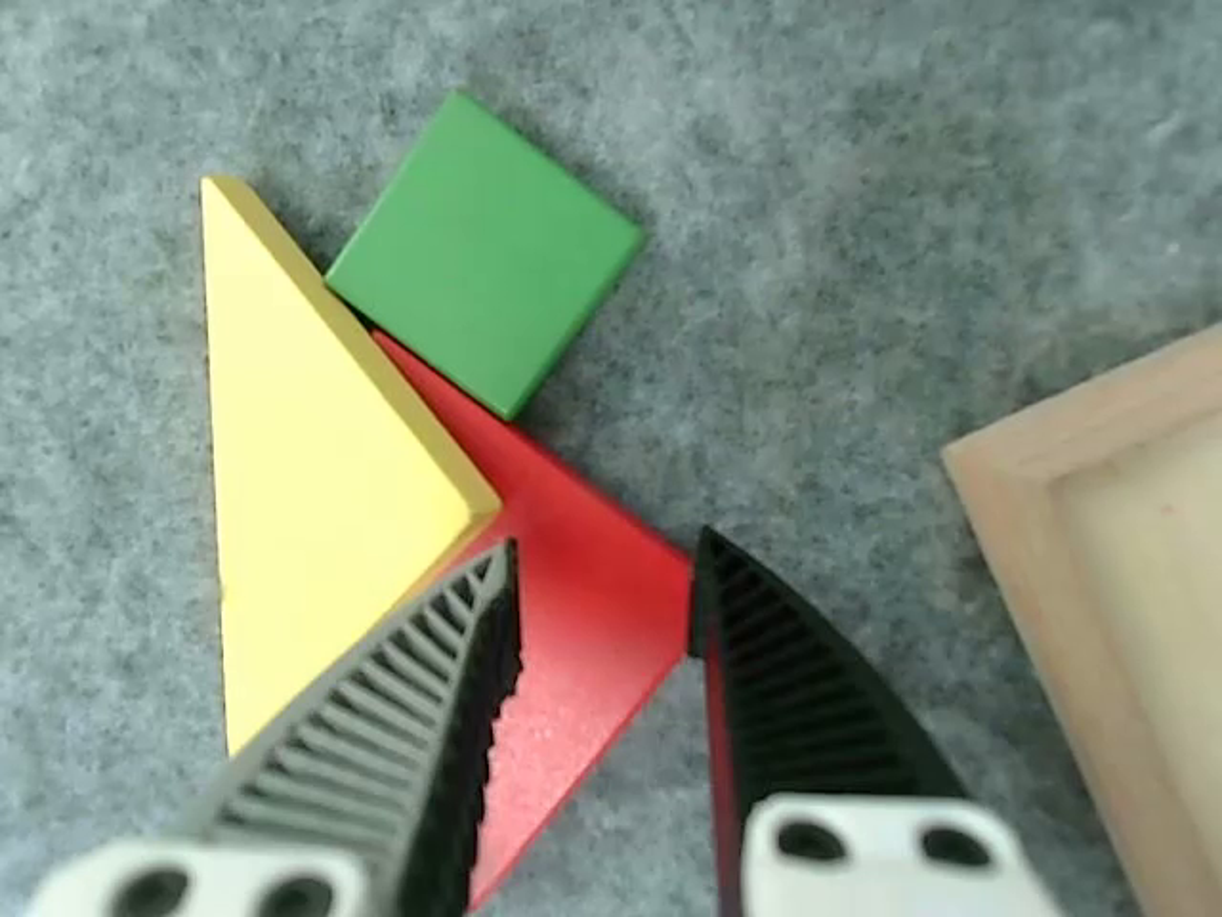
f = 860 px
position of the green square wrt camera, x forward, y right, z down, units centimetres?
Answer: 12.8, -1.8, -3.1
